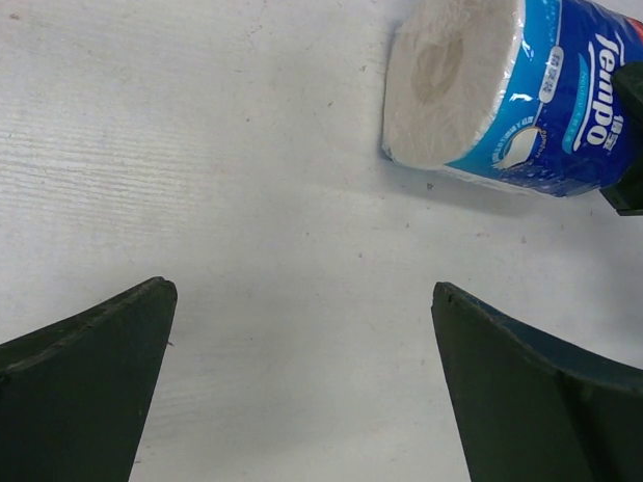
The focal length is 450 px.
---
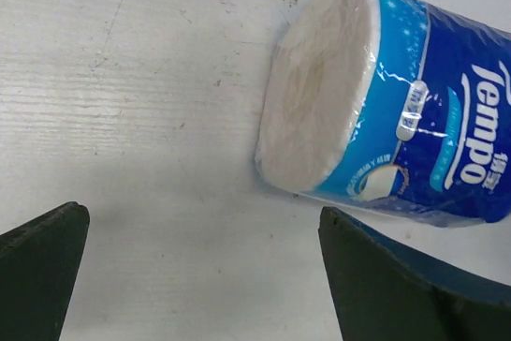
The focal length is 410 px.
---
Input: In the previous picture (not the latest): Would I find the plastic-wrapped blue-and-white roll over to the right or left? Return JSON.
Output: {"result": "right"}
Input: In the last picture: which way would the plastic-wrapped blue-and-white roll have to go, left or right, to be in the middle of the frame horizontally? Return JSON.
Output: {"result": "left"}
